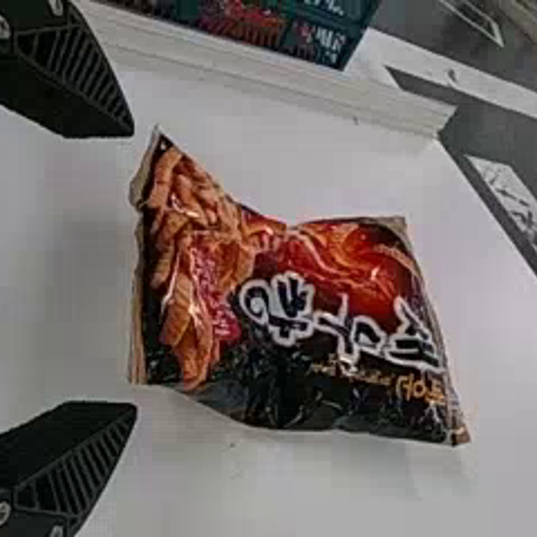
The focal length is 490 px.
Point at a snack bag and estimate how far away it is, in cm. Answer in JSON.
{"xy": [285, 330], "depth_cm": 26.3}
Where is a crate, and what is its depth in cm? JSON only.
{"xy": [305, 27], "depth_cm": 52.8}
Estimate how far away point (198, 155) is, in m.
0.393
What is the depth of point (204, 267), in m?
0.235
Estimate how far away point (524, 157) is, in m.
3.200
